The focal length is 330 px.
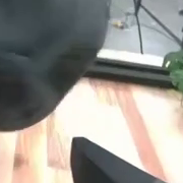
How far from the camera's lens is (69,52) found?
0.511ft

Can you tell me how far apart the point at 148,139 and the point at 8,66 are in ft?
1.424

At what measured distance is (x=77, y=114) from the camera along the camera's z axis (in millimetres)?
562

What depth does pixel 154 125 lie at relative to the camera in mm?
590

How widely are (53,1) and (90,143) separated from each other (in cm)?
6.8

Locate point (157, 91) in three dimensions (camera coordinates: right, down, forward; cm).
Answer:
(12.2, 0.1, 71.0)

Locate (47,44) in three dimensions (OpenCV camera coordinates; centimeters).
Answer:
(-2.0, -2.1, 14.6)

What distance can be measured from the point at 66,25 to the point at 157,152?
15.98 inches

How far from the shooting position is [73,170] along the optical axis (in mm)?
104

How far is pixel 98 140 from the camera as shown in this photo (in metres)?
0.510

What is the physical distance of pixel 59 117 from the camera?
0.538 metres

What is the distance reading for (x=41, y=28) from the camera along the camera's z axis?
143mm

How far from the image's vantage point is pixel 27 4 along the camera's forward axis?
139mm

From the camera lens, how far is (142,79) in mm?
723

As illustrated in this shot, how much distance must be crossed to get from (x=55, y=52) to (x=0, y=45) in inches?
1.02

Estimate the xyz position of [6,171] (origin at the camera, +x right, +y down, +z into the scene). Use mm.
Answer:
(-104, 99, 399)
